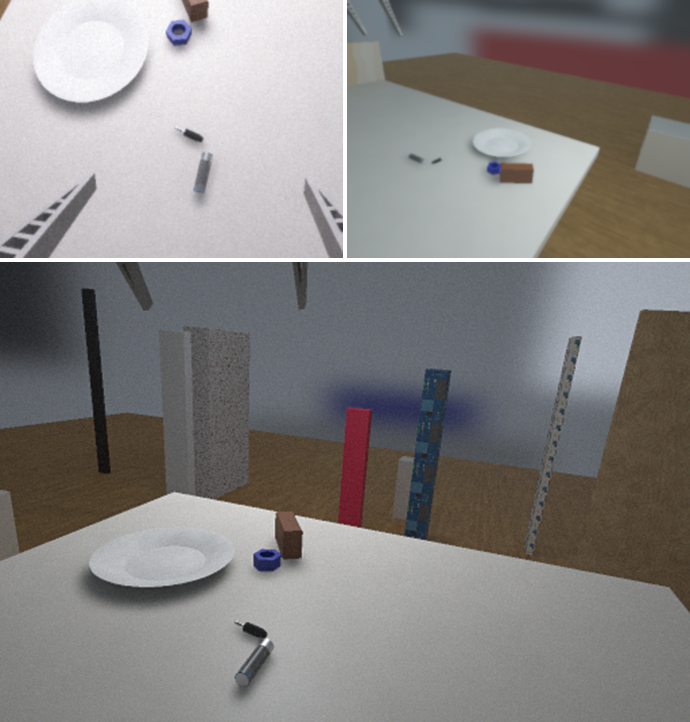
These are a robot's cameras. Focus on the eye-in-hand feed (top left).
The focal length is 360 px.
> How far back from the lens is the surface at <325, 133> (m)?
Roughly 0.455 m.
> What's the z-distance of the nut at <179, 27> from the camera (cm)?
50.3 cm.
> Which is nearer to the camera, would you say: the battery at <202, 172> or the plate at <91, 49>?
The battery is nearer.
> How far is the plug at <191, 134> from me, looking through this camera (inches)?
I'd estimate 18.0 in.
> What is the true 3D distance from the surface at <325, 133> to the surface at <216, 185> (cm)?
Roughly 16.2 cm in a straight line.
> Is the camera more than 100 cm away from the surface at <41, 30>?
No
